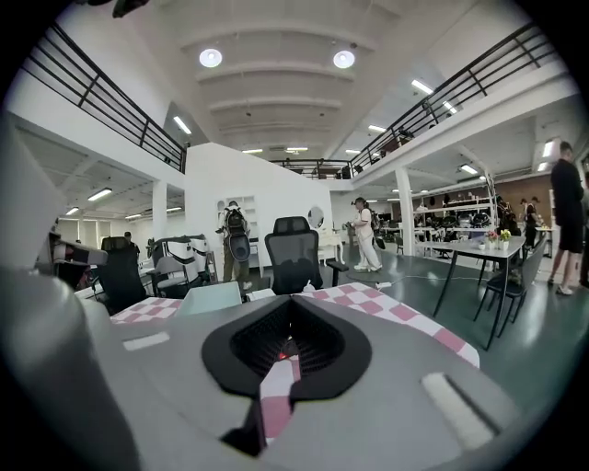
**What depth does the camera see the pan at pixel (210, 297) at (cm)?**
38.0 cm

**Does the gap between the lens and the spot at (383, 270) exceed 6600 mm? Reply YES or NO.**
NO

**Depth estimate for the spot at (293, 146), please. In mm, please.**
7209 mm

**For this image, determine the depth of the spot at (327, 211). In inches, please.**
146.0 in

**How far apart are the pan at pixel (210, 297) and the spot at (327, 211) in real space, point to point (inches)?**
142.1 in

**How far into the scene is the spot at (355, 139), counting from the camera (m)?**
5.830 m

